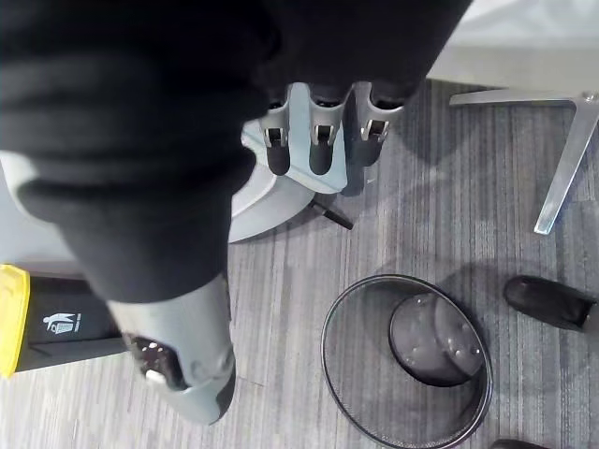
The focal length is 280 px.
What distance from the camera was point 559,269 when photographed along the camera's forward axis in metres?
0.49

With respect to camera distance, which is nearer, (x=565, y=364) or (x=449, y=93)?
(x=565, y=364)

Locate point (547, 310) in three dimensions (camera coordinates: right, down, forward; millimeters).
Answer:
(421, 125, 463)

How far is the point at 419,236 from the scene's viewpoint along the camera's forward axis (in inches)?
24.99

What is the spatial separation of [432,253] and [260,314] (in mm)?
534

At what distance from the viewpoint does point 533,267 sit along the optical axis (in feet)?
1.68

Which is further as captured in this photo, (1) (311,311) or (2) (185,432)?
(2) (185,432)

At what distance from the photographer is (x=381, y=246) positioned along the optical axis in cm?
68.1

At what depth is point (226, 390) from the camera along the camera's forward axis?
7.2cm

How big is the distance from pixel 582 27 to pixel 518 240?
448 mm

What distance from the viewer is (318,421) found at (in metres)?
0.70

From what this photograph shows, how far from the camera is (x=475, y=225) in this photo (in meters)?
0.58

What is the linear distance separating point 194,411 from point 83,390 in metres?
2.25

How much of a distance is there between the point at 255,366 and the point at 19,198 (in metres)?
0.92

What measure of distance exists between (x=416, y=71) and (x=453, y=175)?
64.2 centimetres

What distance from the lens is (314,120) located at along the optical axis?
0.14m

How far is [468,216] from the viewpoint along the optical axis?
0.59m

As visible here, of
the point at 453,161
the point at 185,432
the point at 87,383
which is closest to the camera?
the point at 453,161

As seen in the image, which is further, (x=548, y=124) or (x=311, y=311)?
(x=311, y=311)

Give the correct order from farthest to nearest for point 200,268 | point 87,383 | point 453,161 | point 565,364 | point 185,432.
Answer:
point 87,383
point 185,432
point 453,161
point 565,364
point 200,268

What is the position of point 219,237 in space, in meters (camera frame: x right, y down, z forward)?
(-0.016, 0.001, 0.061)

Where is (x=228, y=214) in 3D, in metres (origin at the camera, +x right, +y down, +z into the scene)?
(-0.014, -0.005, 0.063)

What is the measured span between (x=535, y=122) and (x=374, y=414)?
685 millimetres
